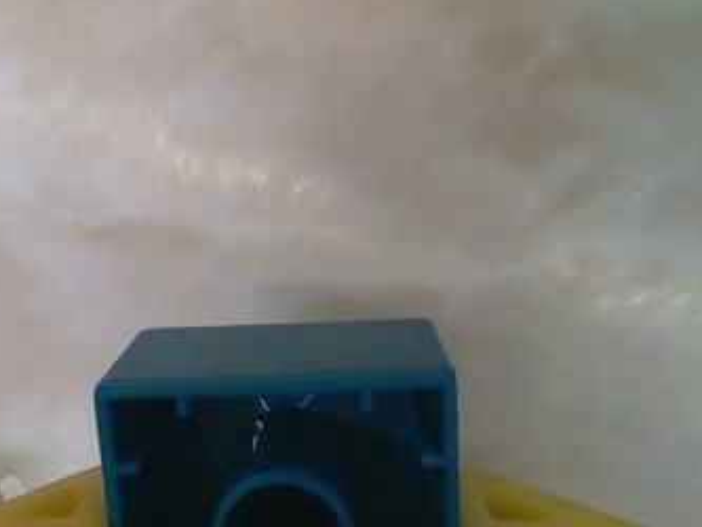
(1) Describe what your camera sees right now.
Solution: A hollow blue plastic block sits at the bottom of the view, with its open side facing the camera and a round tube inside. Yellow parts, likely your gripper's fingers, show on either side of it. Behind it is a pale, blurry surface with a few shiny highlights.
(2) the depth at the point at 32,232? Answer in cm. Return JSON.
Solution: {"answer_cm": 12.7}
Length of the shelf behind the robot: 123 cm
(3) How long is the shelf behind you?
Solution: The shelf behind me is 123 cm long.
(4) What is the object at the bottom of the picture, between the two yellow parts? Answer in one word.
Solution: Brick
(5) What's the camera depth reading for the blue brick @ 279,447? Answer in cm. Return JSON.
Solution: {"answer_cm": 8.1}
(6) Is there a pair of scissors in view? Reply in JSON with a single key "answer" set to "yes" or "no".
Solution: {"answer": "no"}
